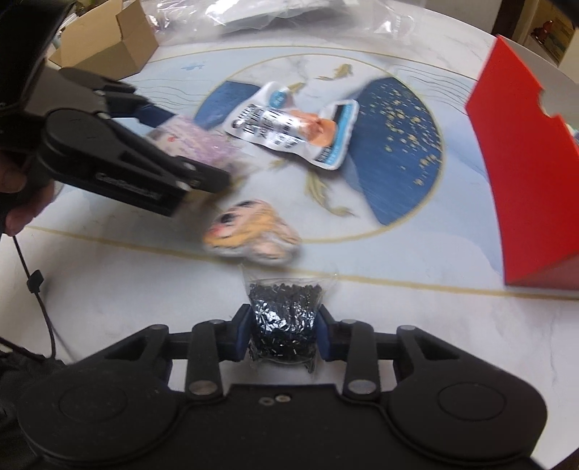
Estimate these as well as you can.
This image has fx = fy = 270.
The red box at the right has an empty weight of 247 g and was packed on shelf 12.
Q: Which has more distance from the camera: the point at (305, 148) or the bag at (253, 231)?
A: The point at (305, 148)
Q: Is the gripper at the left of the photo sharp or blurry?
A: Blurry
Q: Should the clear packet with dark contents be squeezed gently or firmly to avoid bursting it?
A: Gently
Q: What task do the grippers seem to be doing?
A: Picking up small packets
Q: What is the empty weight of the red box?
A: The red box weighs 247 g when empty.
